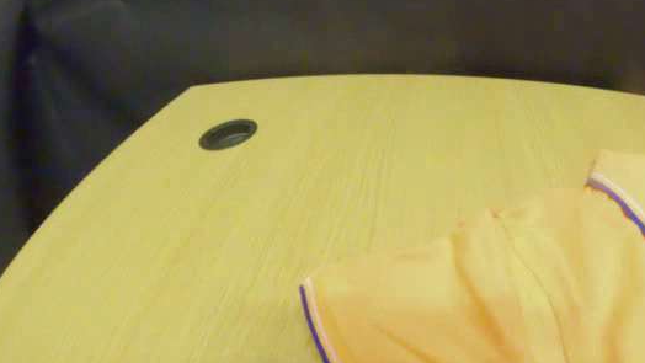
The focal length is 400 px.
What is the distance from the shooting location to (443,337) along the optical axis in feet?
0.496

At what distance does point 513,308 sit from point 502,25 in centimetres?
36.9

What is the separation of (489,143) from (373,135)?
3.69 inches

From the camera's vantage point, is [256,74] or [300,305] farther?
[256,74]

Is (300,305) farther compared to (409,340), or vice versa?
(300,305)

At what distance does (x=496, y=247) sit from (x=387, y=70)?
332 mm

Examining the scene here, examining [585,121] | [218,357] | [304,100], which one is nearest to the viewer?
[218,357]

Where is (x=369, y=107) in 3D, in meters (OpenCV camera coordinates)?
(0.043, -0.081, 0.370)

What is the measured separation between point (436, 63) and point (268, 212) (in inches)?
11.92

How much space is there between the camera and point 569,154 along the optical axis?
255 mm

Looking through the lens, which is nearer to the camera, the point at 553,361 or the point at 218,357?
the point at 553,361

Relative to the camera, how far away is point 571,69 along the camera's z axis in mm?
375

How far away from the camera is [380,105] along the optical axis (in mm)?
372

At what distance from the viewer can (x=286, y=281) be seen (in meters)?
0.200

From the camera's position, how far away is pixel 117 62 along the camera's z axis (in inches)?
22.82

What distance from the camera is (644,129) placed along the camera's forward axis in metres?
0.275

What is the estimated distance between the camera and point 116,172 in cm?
35.2

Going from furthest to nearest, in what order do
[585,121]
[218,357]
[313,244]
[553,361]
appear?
[585,121]
[313,244]
[218,357]
[553,361]

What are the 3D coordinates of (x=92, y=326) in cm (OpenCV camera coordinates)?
(-14.4, 9.0, 19.3)

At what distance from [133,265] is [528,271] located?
0.238 m

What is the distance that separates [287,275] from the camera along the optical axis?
0.204 meters

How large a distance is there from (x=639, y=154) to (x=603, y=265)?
159 millimetres

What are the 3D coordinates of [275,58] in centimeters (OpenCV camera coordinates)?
(-6.8, -18.4, 49.8)
